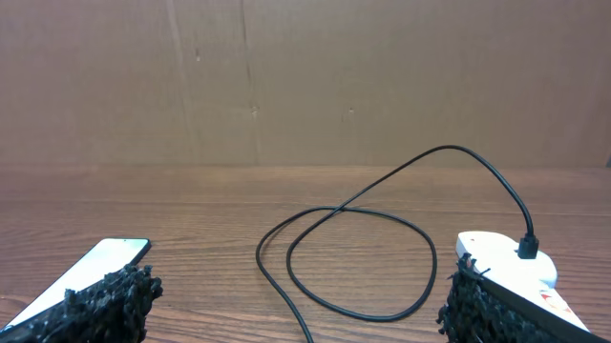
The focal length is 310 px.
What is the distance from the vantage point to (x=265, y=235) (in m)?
0.413

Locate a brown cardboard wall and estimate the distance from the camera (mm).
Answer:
(305, 77), 583 mm

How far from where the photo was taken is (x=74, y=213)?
520 mm

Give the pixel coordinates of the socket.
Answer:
(505, 272)

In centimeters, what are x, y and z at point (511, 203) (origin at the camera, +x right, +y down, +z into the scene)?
(32.3, 5.2, 47.6)

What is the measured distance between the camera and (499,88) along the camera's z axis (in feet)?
1.776

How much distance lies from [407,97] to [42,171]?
32.28 inches

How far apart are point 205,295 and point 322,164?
14.69 inches

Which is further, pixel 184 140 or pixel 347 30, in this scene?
pixel 184 140

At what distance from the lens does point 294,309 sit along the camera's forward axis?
11.75 inches

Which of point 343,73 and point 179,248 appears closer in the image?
point 179,248

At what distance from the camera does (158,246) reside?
42.7cm

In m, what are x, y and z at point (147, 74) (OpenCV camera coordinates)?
(-0.315, -0.194, 0.625)

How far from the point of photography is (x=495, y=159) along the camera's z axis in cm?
59.5

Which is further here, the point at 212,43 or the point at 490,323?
the point at 212,43

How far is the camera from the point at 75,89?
66.1 centimetres

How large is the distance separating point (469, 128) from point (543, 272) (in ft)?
1.188

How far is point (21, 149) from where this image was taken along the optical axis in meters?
0.744

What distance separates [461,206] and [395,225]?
12.2cm
